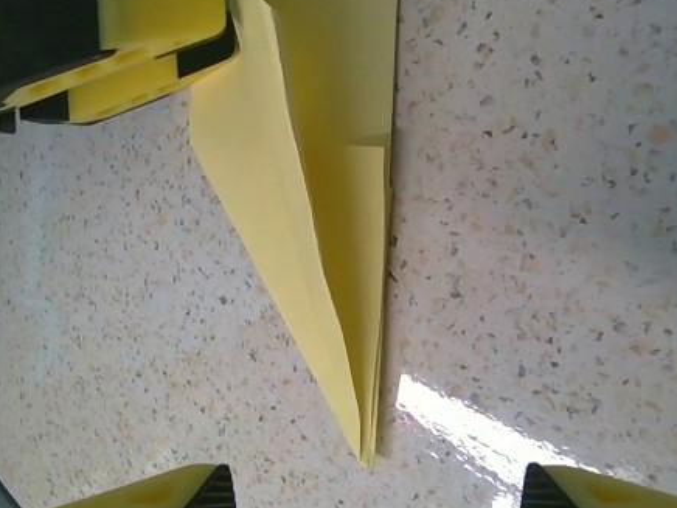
The surface at (379, 305) lies at roughly 7 inches from the camera.
From the look of it, the surface at (575, 185) is 5 inches from the camera.
Comparing the surface at (611, 143) with the surface at (196, 191), the object at greater depth is the surface at (196, 191).
The camera sees the surface at (635, 392) at a depth of 5 inches.
Straight-line distance, the surface at (635, 392) to the surface at (267, 302): 5 inches.
From the lens, the surface at (538, 382) is about 6 inches away.
The surface at (267, 302) lies at roughly 8 inches from the camera.
